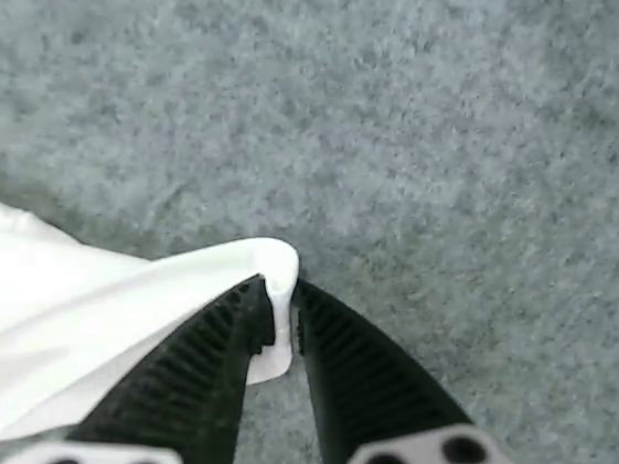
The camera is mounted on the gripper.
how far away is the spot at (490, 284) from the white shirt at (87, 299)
103 millimetres
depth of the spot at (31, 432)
128 millimetres
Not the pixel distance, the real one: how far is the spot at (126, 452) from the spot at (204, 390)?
18 millimetres
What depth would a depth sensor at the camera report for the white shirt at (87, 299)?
120 millimetres
